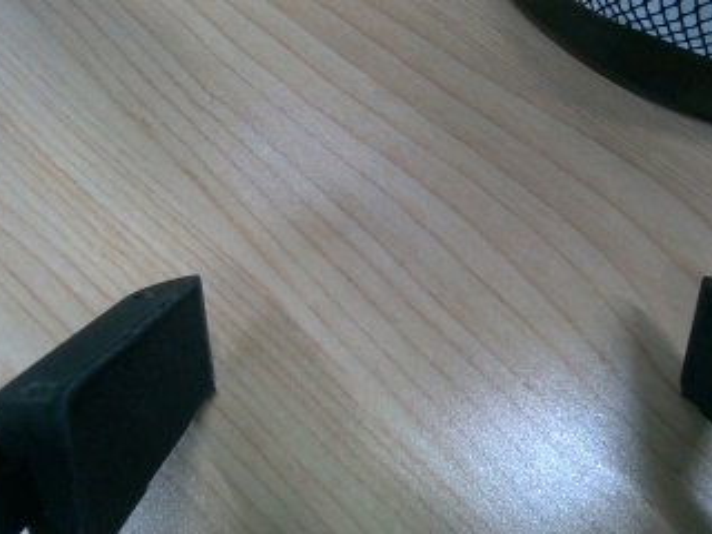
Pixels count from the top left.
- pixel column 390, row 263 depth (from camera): 0.112 m
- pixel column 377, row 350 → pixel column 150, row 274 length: 0.056 m
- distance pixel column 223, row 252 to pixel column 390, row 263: 0.039 m
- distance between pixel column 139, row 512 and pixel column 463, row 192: 0.096 m
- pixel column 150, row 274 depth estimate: 0.116 m
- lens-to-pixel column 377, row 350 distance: 0.103 m
